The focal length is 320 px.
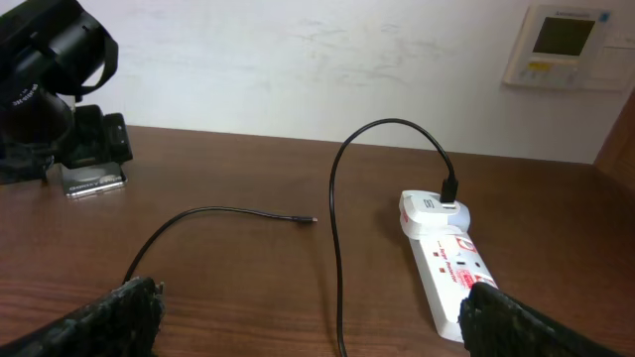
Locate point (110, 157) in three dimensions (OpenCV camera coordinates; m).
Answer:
(-0.245, -0.024, 0.385)

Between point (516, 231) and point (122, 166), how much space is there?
56.4 centimetres

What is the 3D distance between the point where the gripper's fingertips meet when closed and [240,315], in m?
0.214

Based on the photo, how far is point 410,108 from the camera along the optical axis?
0.589 metres

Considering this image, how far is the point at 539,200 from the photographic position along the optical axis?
494 mm

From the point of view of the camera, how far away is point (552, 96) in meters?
0.571

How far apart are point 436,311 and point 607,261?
26.3 cm

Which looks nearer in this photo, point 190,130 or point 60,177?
point 60,177

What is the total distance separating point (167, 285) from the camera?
30.1 cm

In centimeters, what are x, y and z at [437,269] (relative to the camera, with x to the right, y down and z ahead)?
(11.7, 8.8, 30.8)

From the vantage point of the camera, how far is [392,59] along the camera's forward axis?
1.792ft

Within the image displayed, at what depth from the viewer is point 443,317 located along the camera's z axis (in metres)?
0.269

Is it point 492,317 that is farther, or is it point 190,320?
point 190,320

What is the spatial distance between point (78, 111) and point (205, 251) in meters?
0.223

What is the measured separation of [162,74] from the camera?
56.8cm

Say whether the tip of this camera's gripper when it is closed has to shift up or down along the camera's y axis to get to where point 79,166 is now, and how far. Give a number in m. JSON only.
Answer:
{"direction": "up", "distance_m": 0.048}

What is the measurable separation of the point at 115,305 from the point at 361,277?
281 mm

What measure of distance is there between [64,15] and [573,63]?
2.306ft

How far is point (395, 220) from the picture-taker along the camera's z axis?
41.9 centimetres

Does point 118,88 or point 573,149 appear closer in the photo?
point 118,88

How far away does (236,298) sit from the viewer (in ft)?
0.967

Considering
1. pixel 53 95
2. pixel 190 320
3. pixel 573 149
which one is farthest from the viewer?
pixel 573 149

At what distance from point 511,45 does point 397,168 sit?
27.5 cm

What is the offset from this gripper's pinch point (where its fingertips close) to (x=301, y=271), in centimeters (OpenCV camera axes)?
(-1.4, 6.1, 23.5)

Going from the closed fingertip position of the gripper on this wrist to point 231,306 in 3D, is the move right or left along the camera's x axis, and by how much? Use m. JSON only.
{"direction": "left", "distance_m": 0.074}

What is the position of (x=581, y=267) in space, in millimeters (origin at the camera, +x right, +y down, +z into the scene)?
(310, 104, 369)

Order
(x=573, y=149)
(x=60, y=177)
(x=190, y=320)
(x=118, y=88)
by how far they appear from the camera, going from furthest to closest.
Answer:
(x=573, y=149)
(x=118, y=88)
(x=60, y=177)
(x=190, y=320)
